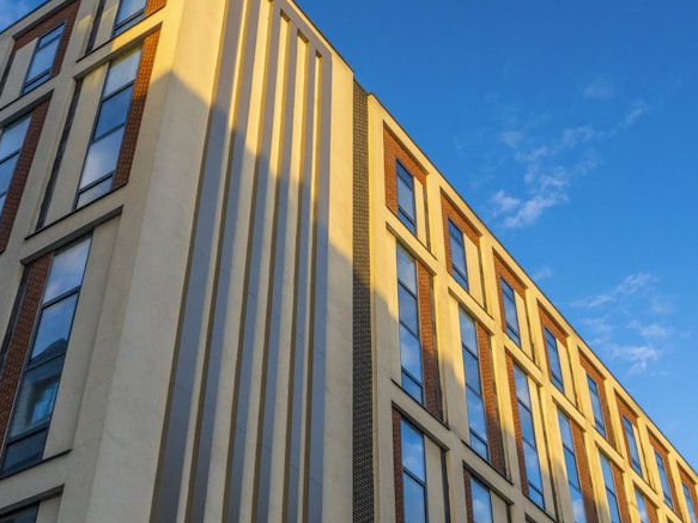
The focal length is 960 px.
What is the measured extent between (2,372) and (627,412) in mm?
30329

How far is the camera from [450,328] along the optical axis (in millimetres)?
27964

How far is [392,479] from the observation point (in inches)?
852

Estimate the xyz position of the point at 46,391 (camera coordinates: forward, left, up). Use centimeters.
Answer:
(1688, 531, -228)

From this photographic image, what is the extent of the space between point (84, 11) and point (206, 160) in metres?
8.12

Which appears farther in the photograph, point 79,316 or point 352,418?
point 352,418

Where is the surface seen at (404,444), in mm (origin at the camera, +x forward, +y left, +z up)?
(22966, -1313, -4356)

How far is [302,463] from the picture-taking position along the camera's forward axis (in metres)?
19.0

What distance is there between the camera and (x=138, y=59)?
22.1 m

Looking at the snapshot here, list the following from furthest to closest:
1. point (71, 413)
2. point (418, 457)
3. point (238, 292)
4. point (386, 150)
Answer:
point (386, 150)
point (418, 457)
point (238, 292)
point (71, 413)

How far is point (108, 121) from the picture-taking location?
838 inches

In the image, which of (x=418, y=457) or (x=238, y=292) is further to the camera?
(x=418, y=457)

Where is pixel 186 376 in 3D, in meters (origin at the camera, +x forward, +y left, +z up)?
(16.84, 2.85, -2.01)

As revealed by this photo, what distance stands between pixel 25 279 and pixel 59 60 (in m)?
7.65

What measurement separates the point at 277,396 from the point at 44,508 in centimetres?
544

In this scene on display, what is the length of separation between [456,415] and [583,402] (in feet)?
40.4

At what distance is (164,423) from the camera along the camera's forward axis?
16016 millimetres

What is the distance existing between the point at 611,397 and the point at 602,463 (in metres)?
4.59

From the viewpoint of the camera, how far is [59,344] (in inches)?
686

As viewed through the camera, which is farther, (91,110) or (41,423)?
(91,110)

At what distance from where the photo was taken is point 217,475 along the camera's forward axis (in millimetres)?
16657

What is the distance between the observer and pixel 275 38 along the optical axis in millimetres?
24948

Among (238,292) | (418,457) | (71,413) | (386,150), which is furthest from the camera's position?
(386,150)
